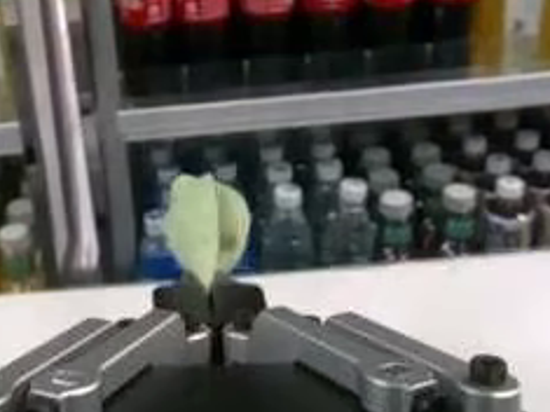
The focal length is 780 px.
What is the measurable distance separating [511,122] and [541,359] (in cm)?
81.5

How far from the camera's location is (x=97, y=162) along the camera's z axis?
0.86 meters

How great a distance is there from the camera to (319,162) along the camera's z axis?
3.430ft

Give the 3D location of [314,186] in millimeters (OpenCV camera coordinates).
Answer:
(48, -28, 1024)

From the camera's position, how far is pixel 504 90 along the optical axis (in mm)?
920

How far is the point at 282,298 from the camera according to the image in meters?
0.44

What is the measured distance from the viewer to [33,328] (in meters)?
0.42

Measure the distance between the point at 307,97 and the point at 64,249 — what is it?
0.33m

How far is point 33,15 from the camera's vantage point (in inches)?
28.49

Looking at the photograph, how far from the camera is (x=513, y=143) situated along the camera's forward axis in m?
1.11

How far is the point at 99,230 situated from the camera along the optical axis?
91.1cm

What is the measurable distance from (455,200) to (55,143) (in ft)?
1.63

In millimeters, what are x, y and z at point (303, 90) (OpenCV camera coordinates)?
(30, -137, 909)

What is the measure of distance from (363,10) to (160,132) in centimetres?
27.4

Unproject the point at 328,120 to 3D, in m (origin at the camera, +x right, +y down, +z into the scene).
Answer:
(0.060, -0.101, 0.916)

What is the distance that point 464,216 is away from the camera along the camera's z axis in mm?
997

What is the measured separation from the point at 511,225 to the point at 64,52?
578 millimetres
